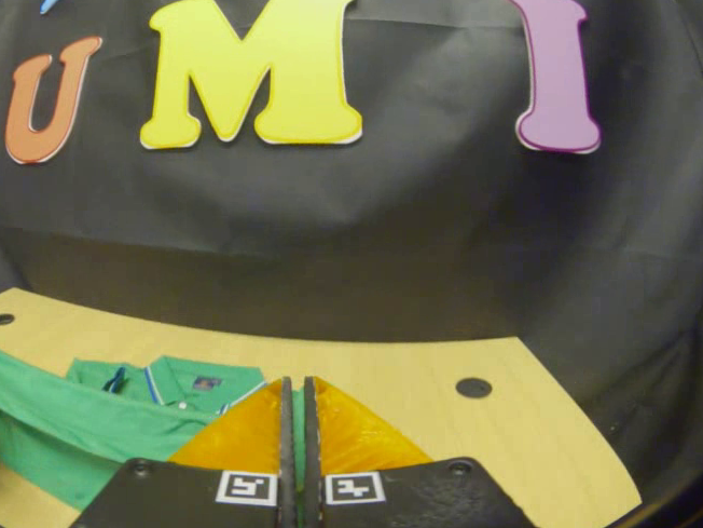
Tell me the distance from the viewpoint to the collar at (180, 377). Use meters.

0.419 m

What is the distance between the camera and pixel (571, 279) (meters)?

0.482 m

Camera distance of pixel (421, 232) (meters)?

0.466 m

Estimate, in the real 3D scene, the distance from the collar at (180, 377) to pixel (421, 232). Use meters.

0.407 m

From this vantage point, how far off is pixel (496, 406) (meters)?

0.404 m

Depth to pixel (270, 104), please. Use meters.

0.419 m

